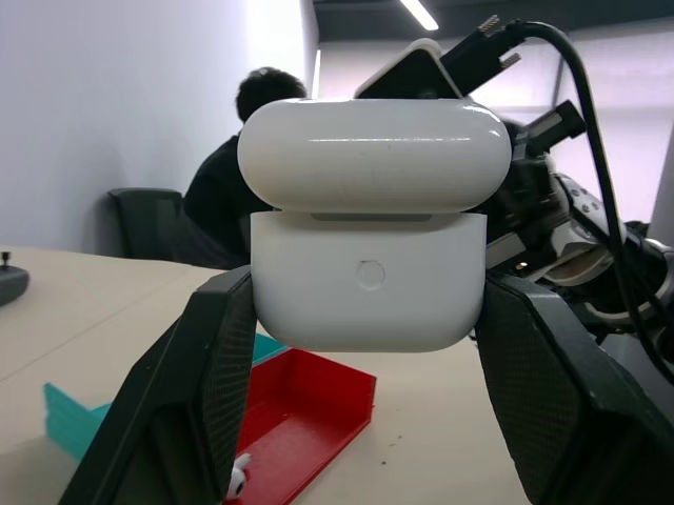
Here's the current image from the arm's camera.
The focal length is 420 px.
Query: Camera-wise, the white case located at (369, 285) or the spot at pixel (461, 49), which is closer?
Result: the white case located at (369, 285)
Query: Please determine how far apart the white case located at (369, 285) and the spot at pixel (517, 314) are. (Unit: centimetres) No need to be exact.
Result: 3 centimetres
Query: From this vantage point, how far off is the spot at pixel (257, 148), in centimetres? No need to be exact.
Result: 8 centimetres
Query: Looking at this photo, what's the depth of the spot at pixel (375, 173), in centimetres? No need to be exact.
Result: 8 centimetres
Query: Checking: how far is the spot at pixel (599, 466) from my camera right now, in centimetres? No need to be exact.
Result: 6 centimetres
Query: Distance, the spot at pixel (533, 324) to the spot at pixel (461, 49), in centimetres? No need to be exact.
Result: 15 centimetres
